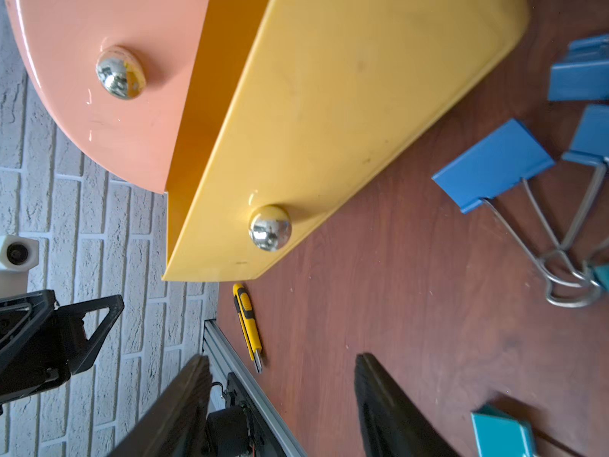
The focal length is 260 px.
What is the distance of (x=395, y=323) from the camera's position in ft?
0.739

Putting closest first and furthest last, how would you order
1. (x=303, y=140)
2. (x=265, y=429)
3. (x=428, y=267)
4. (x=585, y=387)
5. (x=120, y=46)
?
(x=303, y=140)
(x=120, y=46)
(x=585, y=387)
(x=428, y=267)
(x=265, y=429)

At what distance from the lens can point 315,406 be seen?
0.989 ft

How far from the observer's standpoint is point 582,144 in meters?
0.137

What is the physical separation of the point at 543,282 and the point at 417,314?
0.080 metres

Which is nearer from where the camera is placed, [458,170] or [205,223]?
[205,223]

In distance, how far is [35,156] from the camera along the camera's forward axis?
45.5 centimetres

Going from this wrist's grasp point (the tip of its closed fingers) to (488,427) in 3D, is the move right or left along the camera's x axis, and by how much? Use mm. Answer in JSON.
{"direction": "right", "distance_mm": 113}

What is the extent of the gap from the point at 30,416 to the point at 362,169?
2.606 ft

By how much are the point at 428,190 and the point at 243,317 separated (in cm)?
34.6

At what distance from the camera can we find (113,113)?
0.147 metres

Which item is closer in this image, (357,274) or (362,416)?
(362,416)

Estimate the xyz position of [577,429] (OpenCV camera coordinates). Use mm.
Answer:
(136, 94, 142)

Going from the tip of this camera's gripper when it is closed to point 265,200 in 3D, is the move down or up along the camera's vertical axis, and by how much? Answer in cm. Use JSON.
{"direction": "up", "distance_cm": 6.2}

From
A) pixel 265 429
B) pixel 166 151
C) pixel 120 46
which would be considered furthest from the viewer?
pixel 265 429

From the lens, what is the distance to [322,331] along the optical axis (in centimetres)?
29.8

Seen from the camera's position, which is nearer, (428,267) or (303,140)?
(303,140)

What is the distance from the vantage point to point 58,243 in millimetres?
484

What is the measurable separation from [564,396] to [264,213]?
178 millimetres

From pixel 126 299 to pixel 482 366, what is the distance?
65.8 centimetres

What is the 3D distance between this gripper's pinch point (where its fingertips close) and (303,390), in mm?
262

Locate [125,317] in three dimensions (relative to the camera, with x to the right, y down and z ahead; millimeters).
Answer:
(-417, 193, 567)

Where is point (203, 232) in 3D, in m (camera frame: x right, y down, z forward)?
(-0.054, 0.002, 0.132)

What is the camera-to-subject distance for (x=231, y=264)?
17.7 cm

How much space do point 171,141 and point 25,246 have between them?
0.221 metres

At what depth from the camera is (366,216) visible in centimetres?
25.6

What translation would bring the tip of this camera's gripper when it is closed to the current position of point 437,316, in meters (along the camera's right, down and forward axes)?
(0.104, 0.011, 0.102)
